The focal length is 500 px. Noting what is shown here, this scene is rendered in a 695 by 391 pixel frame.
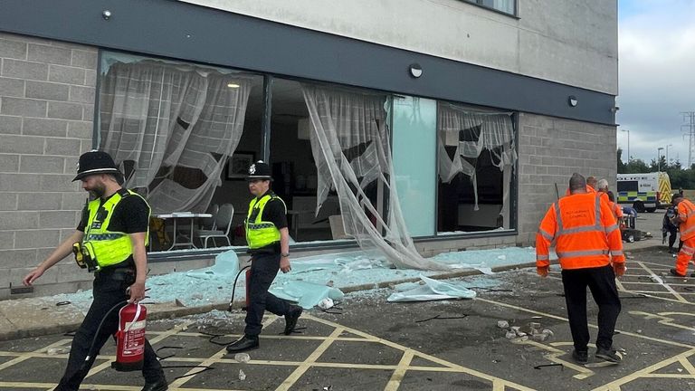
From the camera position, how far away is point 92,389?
394cm

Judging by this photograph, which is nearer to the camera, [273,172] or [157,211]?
[157,211]

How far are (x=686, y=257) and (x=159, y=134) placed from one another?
32.0 ft

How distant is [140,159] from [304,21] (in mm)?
3697

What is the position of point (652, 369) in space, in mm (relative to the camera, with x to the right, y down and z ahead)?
(2798, 1596, 4586)

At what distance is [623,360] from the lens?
15.8 feet

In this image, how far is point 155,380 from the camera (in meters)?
3.71

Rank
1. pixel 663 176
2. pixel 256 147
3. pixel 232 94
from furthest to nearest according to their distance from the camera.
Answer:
pixel 663 176
pixel 256 147
pixel 232 94

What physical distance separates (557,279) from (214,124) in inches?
266

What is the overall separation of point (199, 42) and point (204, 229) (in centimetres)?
321

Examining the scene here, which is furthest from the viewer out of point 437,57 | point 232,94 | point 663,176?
point 663,176

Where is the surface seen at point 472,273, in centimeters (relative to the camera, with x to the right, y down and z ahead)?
(234, 146, 933)

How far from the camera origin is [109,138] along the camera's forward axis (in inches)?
289

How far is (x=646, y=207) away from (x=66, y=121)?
39420mm

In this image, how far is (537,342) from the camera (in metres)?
5.38

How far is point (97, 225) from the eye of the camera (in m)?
3.45

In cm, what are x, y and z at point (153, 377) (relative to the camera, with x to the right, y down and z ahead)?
(-144, 135, 371)

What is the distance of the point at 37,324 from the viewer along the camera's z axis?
17.7ft

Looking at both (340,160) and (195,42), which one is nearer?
(195,42)

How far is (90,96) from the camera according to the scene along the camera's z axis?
6992 mm

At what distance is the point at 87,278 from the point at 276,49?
4670 millimetres

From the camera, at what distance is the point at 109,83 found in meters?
7.34

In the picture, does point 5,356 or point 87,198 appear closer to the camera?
point 5,356
